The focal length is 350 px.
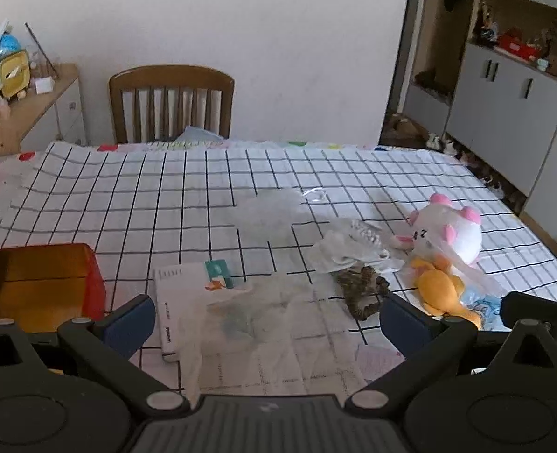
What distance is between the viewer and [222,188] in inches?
21.84

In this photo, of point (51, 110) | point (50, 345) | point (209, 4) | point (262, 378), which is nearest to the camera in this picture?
point (50, 345)

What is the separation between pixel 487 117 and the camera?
2.144m

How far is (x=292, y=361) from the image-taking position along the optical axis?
1.068 feet

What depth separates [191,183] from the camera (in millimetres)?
555

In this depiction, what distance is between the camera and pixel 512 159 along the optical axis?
1982 millimetres

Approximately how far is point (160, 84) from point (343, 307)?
1.035 meters

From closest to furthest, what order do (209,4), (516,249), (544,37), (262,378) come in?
(262,378), (516,249), (209,4), (544,37)

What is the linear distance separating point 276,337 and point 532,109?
232.1 centimetres

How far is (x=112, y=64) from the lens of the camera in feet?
3.507

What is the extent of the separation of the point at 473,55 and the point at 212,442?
9.463 feet

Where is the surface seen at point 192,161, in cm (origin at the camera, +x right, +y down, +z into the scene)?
(-15.5, -11.6, 60.9)

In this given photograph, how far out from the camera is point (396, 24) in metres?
1.237

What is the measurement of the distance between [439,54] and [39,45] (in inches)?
123.01

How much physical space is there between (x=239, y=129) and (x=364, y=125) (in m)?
0.570

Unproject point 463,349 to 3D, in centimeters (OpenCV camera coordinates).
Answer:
(4.9, 3.3, 7.9)

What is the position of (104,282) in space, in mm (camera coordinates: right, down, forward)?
(-205, 68, 374)

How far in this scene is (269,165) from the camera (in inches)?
24.65

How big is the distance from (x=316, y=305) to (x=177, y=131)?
1.033m

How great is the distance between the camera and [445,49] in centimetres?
262.4

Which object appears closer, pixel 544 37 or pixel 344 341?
pixel 344 341

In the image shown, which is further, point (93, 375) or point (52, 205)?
point (52, 205)

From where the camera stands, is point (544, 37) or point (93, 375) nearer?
point (93, 375)
